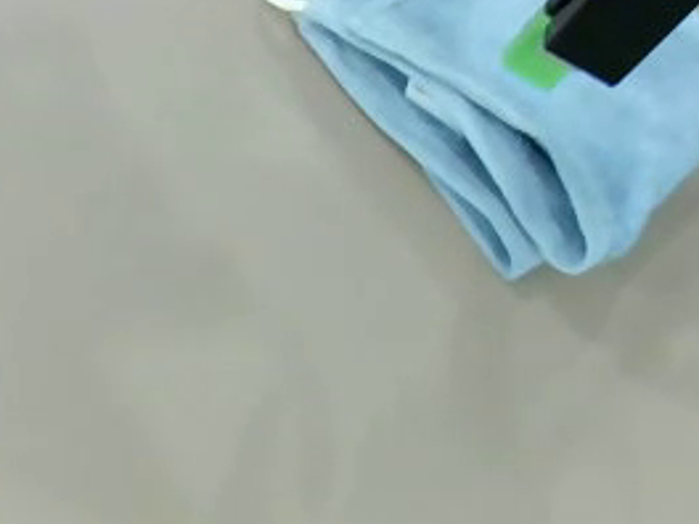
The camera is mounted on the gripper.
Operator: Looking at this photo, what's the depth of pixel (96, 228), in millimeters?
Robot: Its depth is about 423 mm.
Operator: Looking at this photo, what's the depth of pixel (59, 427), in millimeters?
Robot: Its depth is about 402 mm.
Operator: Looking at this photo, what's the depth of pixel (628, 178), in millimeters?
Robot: Its depth is about 454 mm.
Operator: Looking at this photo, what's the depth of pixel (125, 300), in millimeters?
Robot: Its depth is about 418 mm.
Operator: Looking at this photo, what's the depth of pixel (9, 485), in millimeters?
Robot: Its depth is about 393 mm.
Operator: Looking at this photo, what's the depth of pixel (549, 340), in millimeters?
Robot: Its depth is about 442 mm.
